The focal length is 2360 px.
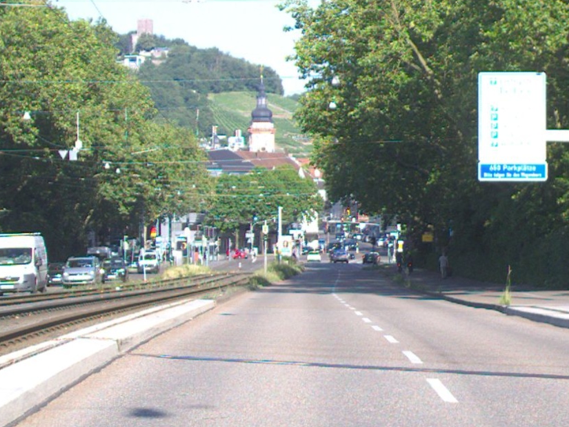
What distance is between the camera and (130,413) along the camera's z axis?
58.0 feet

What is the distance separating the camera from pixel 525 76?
222 ft

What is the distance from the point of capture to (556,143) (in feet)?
222

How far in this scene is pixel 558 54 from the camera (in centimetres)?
7612

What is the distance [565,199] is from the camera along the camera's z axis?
7889cm

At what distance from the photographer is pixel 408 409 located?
60.8 feet
